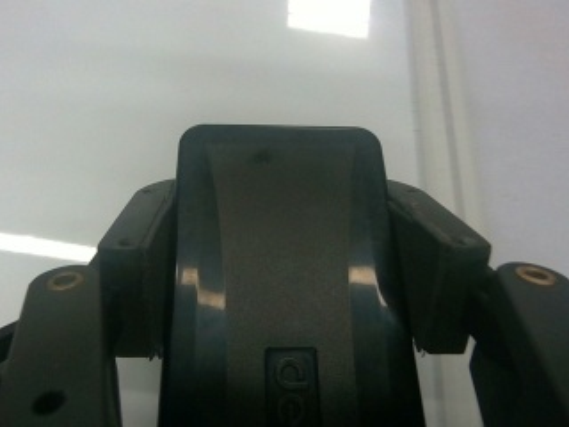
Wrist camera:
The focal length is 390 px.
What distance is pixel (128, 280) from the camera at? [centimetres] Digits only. 7
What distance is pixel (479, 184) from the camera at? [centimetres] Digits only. 14
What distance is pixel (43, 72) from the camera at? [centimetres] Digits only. 13
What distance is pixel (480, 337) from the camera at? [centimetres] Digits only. 7
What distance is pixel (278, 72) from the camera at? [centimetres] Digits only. 15
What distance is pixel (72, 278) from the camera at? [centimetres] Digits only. 7
